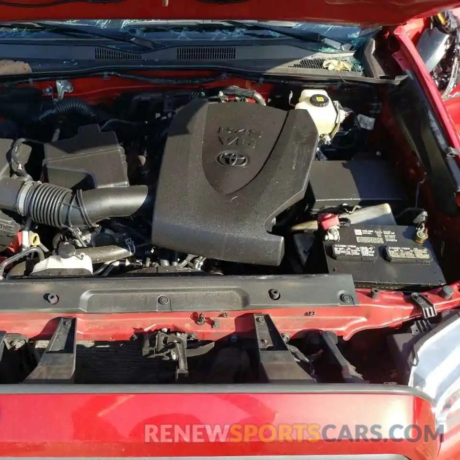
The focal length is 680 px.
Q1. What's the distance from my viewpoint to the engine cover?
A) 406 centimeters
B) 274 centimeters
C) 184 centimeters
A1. C) 184 centimeters

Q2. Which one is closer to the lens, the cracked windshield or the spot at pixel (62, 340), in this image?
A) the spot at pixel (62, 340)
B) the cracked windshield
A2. A) the spot at pixel (62, 340)

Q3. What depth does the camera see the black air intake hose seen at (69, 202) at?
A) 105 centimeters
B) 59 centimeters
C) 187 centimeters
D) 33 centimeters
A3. C) 187 centimeters

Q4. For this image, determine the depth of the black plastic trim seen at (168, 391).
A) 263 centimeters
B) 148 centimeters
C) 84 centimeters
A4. B) 148 centimeters

